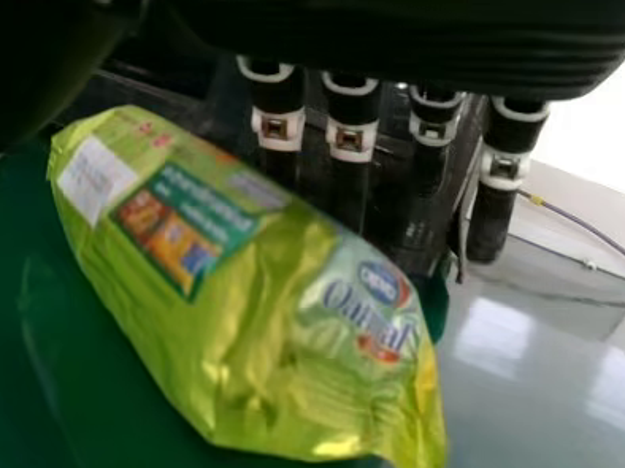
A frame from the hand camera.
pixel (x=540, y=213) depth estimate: 64.3 cm
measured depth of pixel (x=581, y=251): 61.5 cm
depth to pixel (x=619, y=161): 65.5 cm
